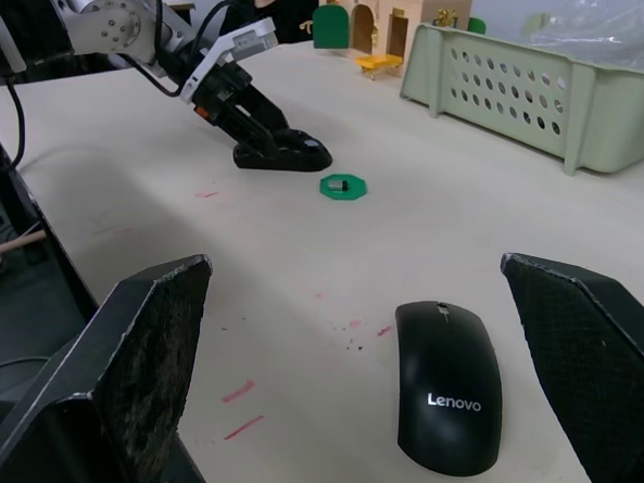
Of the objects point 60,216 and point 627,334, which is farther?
point 60,216

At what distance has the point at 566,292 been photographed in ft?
0.254

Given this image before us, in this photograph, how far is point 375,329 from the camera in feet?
0.907

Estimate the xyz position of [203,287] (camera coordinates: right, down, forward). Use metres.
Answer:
(-0.027, 0.010, 0.095)

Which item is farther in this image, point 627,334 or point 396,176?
point 396,176

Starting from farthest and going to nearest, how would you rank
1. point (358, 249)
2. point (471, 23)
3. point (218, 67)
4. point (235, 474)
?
point (471, 23) > point (218, 67) > point (358, 249) > point (235, 474)

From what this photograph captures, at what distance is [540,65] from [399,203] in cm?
22.6

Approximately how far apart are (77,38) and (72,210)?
0.153 meters

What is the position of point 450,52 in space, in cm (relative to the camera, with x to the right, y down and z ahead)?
(16.2, -24.0, 53.0)

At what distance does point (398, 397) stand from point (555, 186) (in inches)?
12.30

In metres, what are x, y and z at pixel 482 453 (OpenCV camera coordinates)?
(0.078, 0.104, 0.205)

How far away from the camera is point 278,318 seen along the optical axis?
0.282m

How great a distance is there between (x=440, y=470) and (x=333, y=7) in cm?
80.3

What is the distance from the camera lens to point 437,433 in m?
0.204

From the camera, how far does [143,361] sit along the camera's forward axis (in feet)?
0.216

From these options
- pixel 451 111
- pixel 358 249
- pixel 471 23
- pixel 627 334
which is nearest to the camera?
pixel 627 334

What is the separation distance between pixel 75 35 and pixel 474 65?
0.432m

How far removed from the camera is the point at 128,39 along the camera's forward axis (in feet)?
1.295

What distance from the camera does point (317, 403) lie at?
0.766 feet

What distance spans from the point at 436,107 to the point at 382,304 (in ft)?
1.215

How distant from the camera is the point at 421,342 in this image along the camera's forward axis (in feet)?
0.791

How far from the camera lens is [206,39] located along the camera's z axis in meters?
0.424

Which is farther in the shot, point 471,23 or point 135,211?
point 471,23
